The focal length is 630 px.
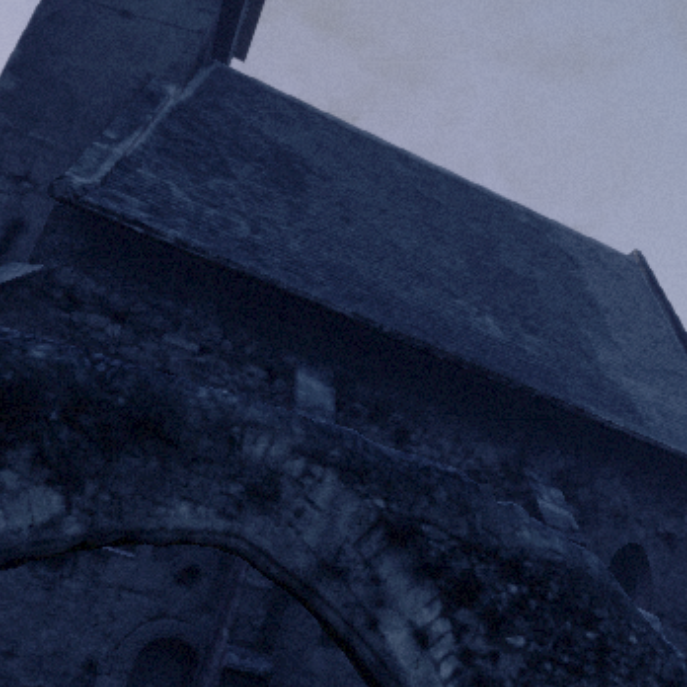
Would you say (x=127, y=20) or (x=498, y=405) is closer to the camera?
(x=498, y=405)

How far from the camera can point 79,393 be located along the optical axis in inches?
195

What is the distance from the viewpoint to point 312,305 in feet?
31.4

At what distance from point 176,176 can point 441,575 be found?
26.5ft

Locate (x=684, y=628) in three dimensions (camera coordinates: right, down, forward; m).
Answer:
(6.02, 5.06, 11.42)

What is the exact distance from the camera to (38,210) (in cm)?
1136

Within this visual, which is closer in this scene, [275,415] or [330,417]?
[275,415]

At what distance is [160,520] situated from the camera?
4.93 m

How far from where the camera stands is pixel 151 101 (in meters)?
11.8

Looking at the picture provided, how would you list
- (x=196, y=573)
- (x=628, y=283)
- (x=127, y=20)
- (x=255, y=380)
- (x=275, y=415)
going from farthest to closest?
(x=628, y=283) > (x=127, y=20) > (x=255, y=380) > (x=196, y=573) > (x=275, y=415)

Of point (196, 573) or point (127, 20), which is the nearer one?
point (196, 573)

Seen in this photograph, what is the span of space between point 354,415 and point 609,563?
5.29m

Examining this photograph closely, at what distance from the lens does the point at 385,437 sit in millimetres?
10203

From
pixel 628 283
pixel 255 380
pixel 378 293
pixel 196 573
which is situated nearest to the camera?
pixel 196 573

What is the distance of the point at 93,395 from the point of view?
4975 mm

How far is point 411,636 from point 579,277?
12057 mm

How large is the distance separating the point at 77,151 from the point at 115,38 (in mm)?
2563

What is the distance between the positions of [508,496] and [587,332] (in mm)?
4621

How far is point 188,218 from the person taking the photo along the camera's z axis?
10003mm

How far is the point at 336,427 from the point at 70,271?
5452 millimetres

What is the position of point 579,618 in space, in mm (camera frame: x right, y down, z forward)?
(2062, 2418, 5611)

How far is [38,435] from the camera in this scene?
479cm

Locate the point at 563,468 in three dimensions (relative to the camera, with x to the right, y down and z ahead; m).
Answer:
(3.83, 2.19, 11.18)
